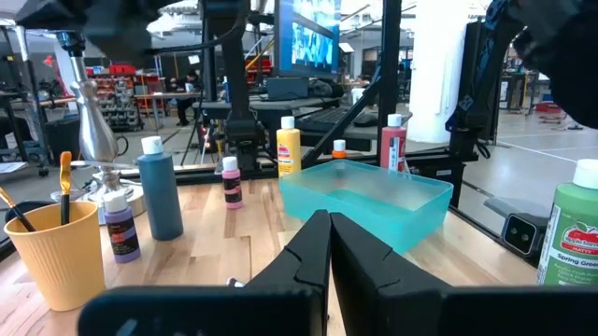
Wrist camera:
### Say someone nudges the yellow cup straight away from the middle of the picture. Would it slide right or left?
Left.

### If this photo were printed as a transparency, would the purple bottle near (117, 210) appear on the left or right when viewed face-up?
Left.

